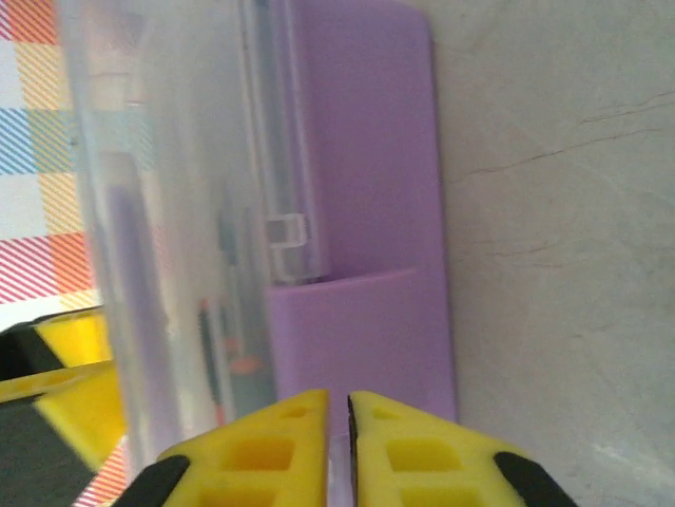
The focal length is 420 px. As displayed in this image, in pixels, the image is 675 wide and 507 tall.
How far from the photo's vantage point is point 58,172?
59.1 cm

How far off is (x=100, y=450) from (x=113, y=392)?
21mm

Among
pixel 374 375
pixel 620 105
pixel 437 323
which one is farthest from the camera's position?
pixel 437 323

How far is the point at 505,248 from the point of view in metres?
0.15

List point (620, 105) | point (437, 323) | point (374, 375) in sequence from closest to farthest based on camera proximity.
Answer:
1. point (620, 105)
2. point (374, 375)
3. point (437, 323)

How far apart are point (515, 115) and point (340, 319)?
0.09 meters

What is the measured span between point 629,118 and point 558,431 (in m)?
0.10

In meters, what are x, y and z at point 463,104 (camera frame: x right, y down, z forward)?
(0.049, -0.056, 0.154)

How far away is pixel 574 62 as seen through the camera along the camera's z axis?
0.12 meters

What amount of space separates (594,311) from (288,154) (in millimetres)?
106

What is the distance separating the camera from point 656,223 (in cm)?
11.1

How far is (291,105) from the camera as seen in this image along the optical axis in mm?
125

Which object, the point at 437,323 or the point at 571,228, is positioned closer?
the point at 571,228

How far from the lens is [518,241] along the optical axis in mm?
144

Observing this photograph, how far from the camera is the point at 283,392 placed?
5.05 inches

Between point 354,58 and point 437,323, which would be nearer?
point 354,58

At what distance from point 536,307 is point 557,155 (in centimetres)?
5.1

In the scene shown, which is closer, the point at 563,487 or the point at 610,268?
the point at 610,268

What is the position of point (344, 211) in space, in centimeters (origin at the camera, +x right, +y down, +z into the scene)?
(0.4, -1.4, 13.8)

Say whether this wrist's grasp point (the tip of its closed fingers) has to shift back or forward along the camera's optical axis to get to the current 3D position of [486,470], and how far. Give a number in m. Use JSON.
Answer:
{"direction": "back", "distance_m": 0.035}

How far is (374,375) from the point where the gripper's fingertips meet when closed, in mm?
47

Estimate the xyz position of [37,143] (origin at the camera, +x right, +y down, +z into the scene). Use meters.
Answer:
(-0.414, -0.157, 0.575)

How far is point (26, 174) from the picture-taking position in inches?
22.50

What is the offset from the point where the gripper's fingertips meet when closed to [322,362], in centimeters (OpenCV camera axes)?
(-0.5, -0.2, 3.6)

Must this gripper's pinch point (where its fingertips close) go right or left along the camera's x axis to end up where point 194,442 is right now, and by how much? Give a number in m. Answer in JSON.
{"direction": "left", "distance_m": 0.024}

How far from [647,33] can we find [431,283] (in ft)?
0.32

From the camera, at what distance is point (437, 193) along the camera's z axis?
0.17m
